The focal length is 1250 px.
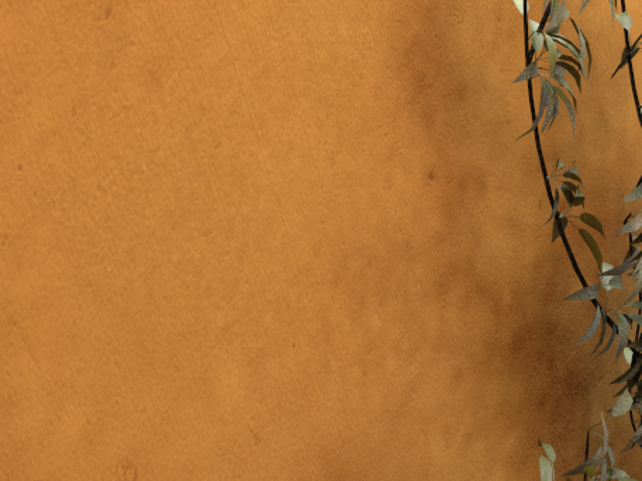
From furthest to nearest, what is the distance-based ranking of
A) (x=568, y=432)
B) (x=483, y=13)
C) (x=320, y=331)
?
(x=568, y=432) → (x=483, y=13) → (x=320, y=331)

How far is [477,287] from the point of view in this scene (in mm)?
1966

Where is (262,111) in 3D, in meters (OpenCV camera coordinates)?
(-0.07, -0.16, 1.58)

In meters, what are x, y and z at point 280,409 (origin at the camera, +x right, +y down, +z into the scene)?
(-0.05, 0.22, 1.64)

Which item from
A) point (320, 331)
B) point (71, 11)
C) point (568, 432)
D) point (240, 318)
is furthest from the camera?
point (568, 432)

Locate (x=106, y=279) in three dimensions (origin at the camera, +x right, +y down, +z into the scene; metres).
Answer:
(-0.24, 0.04, 1.41)

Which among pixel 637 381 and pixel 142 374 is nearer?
pixel 142 374

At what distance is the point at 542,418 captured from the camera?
2147mm

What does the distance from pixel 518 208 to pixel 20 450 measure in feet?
3.23

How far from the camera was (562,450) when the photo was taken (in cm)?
221

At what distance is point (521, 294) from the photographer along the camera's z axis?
2.07 meters

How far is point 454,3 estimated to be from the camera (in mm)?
1864

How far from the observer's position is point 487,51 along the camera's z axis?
76.4 inches

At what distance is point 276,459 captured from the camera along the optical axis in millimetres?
1641

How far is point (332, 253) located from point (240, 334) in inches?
7.7

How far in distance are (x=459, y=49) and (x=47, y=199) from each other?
0.77 meters

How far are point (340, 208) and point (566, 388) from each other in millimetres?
719

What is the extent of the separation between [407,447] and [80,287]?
660 millimetres

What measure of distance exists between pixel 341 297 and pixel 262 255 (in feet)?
0.55

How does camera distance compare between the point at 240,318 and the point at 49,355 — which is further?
the point at 240,318

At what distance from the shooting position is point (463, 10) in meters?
1.88

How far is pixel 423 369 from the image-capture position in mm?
1871

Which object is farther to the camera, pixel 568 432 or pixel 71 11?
pixel 568 432
